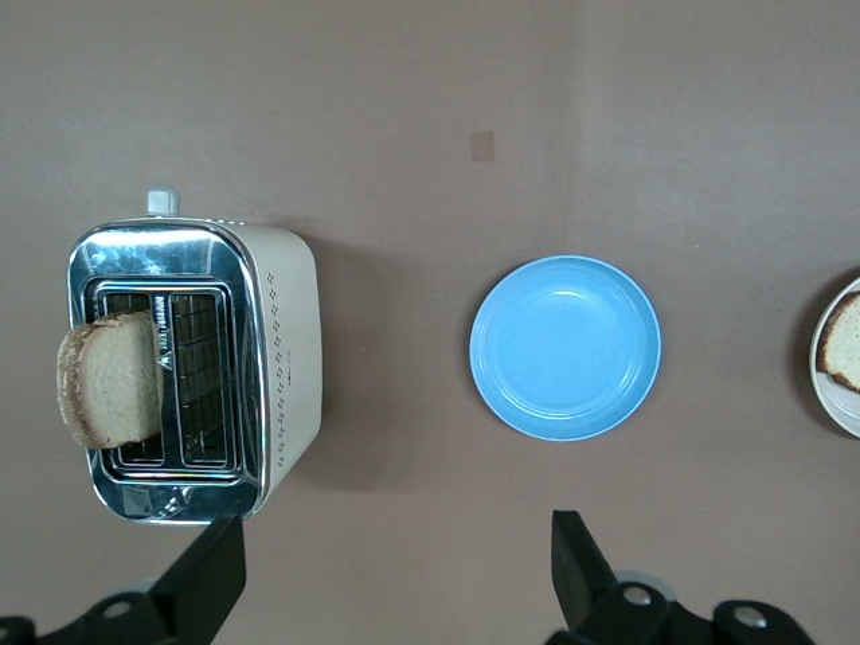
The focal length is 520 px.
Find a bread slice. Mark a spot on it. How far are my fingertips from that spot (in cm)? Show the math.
Where the fingertips would meet: at (401, 525), depth ≈ 16.4 cm
Bread slice: at (109, 370), depth ≈ 38.1 cm
Forward = object depth − fingertip depth = 38.1 − 16.4 = 21.7 cm
Right of the fingertips ≈ -22.9 cm
Down from the fingertips ≈ -3.1 cm
Distance = √(forward² + right² + down²) = √(21.7² + (-22.9)² + (-3.1)²) = 31.7 cm
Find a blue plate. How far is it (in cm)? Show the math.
Pixel: (566, 332)
Opposite edges: (470, 348), (660, 348)
Size in pixels = 660 − 470 = 190 px
Physical size ≈ 19.7 cm
Depth = focal length × physical size ÷ size in pixels = 520 × 19.7 ÷ 190 = 53.9 cm
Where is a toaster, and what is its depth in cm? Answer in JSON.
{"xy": [225, 288], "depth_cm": 39.1}
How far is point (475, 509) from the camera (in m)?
0.60
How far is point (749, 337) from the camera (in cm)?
55.4
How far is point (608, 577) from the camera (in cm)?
11.6
